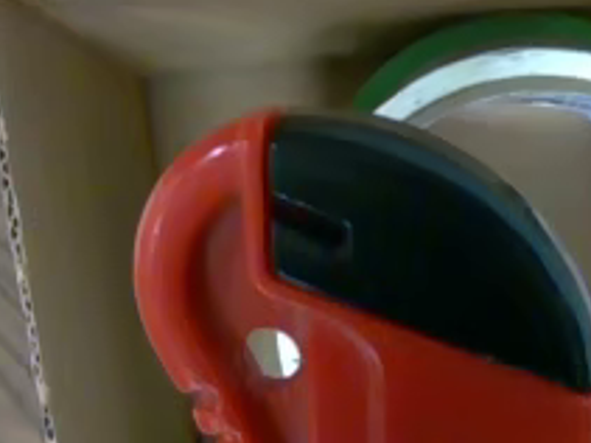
Depth to the point at [200, 121], please.

It's about 0.223 metres away.

Is the point at [404, 337] nearer to the point the photo was taken from than the point at [183, 15]? Answer yes or no.

Yes.

Where along the depth axis is the point at [463, 315], counting from the camera?

Roughly 0.071 metres from the viewpoint.

Estimate how far from the lens the point at [301, 175] is.

It's 0.074 metres away.

Distance of the point at [393, 433] from the lens?

About 0.072 metres from the camera.

How distant is the point at [404, 337] from the point at [393, 433]?

Just about 0.008 metres.

